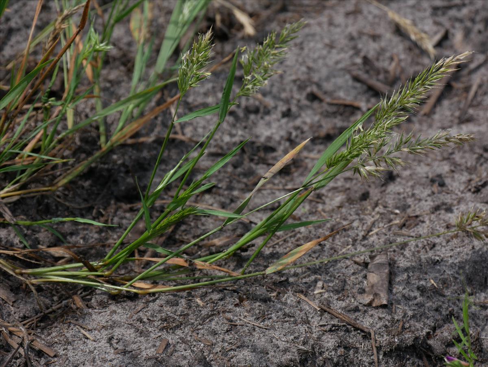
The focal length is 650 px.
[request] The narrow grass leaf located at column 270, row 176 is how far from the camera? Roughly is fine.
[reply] Estimated at 25 centimeters.
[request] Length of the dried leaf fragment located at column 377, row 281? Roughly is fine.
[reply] Best guess, 2 centimeters.
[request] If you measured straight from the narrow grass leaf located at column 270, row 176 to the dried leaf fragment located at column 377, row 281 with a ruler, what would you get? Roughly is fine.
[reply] My estimate is 7 centimeters.
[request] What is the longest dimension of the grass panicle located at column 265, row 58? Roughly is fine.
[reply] Probably 4 centimeters.
